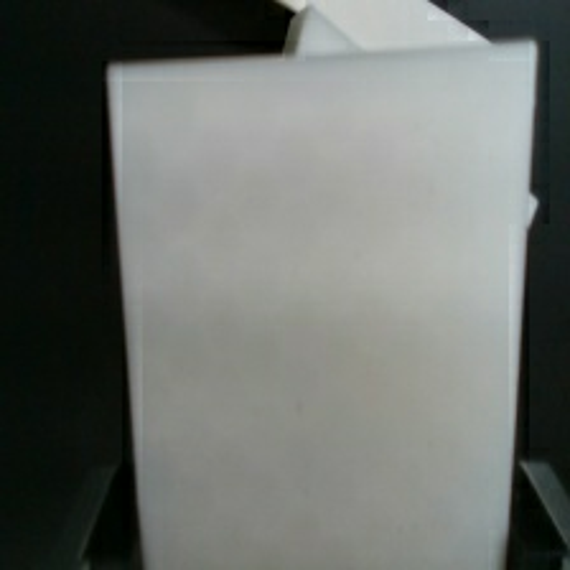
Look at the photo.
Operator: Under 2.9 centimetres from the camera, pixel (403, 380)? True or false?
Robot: false
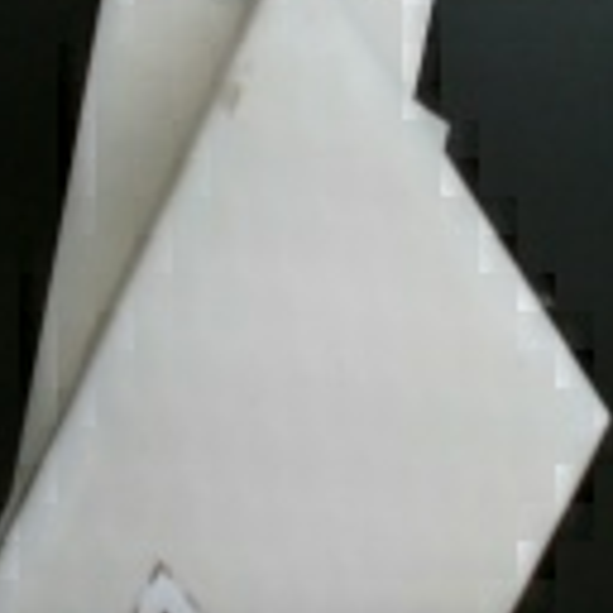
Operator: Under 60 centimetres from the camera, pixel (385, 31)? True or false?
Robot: true
